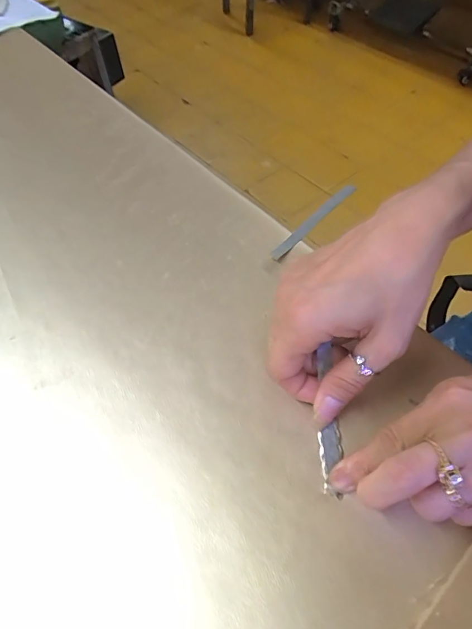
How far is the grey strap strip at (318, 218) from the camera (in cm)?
34.9
